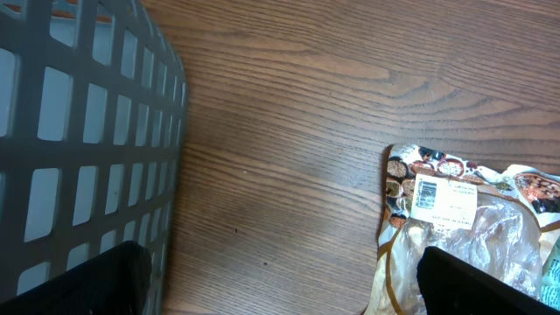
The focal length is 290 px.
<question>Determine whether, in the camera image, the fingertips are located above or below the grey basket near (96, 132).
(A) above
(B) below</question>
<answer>B</answer>
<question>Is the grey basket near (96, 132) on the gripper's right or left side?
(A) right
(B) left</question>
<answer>B</answer>
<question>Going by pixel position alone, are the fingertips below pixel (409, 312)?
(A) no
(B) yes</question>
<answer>A</answer>
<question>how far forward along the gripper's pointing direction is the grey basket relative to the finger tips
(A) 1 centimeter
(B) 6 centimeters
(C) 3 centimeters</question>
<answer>B</answer>
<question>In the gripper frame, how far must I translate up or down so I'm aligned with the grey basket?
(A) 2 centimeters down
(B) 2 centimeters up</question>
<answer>B</answer>
